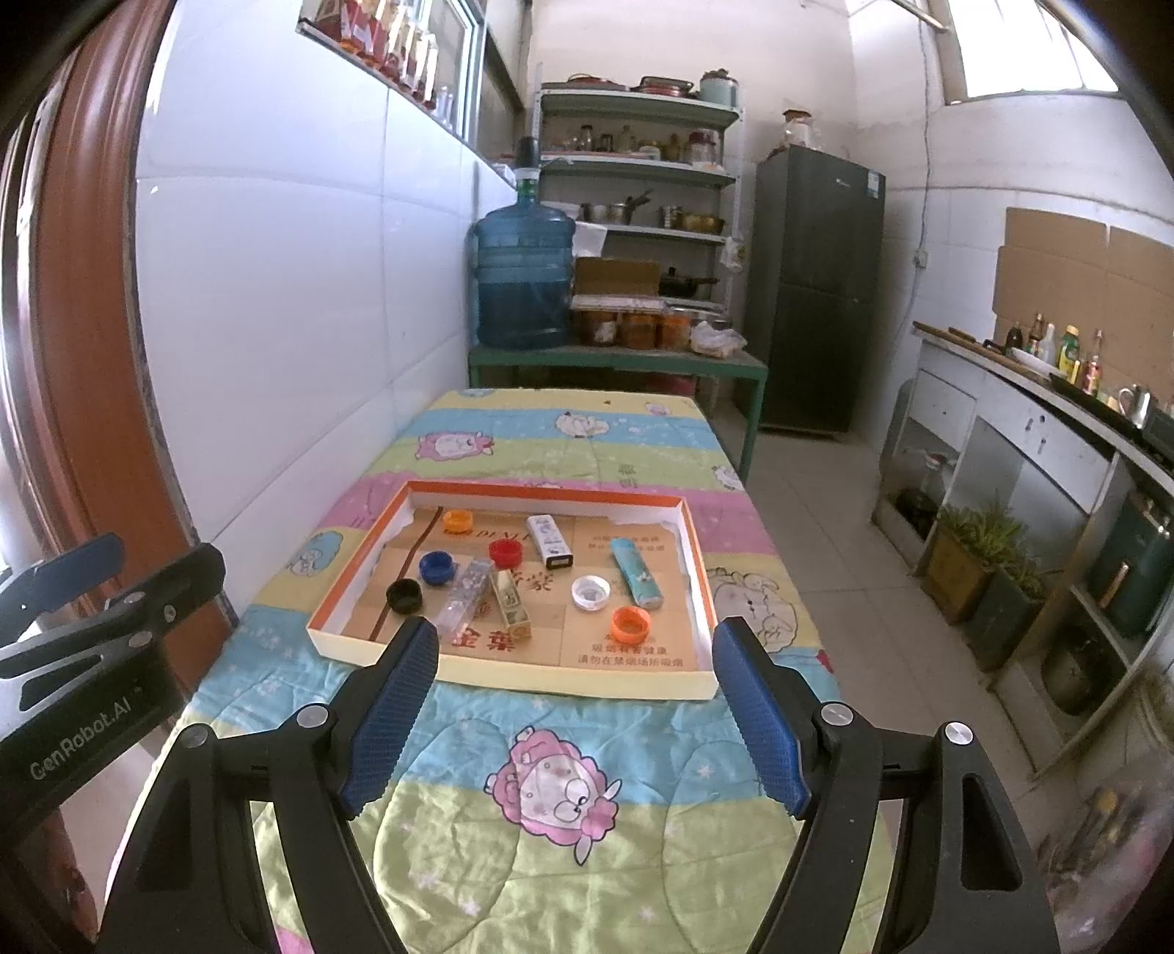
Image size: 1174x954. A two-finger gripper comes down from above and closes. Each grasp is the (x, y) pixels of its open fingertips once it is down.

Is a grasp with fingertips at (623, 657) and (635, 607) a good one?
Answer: No

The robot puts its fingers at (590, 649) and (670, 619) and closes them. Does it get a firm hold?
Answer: Yes

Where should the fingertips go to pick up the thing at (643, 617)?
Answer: [[597, 625], [662, 636]]

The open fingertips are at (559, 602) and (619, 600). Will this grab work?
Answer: Yes

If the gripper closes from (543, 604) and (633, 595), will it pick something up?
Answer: No

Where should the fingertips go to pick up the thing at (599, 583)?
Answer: [[559, 597], [620, 602]]

